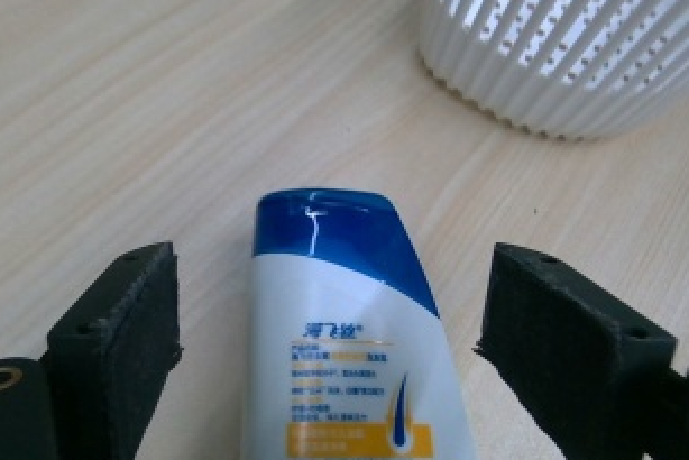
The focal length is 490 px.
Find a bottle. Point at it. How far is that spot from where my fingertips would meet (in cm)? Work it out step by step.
Where the fingertips would meet: at (331, 274), depth ≈ 11.4 cm
Bottle: at (357, 438), depth ≈ 11.1 cm
Forward = object depth − fingertip depth = 11.1 − 11.4 = -0.3 cm
Right of the fingertips ≈ 0.6 cm
Down from the fingertips ≈ 3.7 cm
Straight-line distance = √(forward² + right² + down²) = √((-0.3)² + 0.6² + 3.7²) = 3.8 cm
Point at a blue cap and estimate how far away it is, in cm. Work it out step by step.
Location: (337, 225)
Edge pixels: (259, 205), (416, 258)
Size in the image = √((416 − 259)² + (258 − 205)²) = 166 px
Real size ≈ 4.7 cm
Depth = focal length × real size / size in the image = 490 × 4.7 / 166 = 13.9 cm
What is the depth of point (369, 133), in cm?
19.1
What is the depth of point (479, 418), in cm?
14.9
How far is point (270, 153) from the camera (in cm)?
18.4
